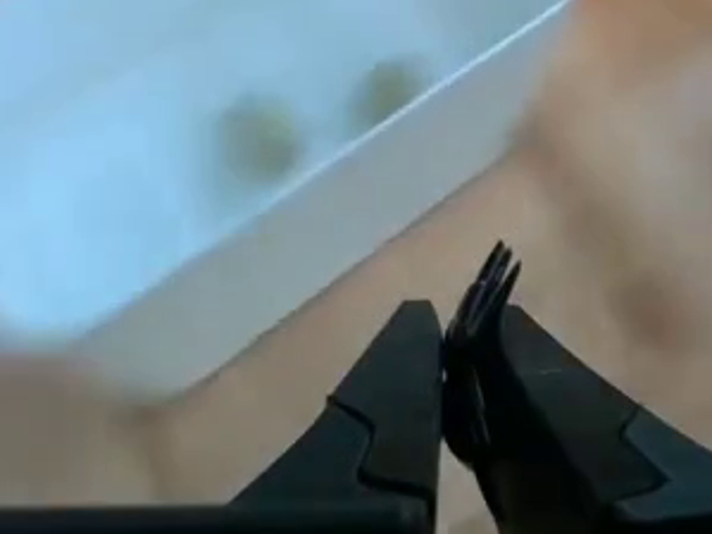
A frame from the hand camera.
The surface at (251, 1) lies at roughly 0.317 m from the camera.
The distance separating the surface at (584, 470) and the surface at (251, 1) is roughly 0.290 m.
The estimated depth of the surface at (294, 289) from the camera is 0.245 m.
Between the surface at (472, 516) and the surface at (584, 470), the one that comes first in depth is the surface at (584, 470).
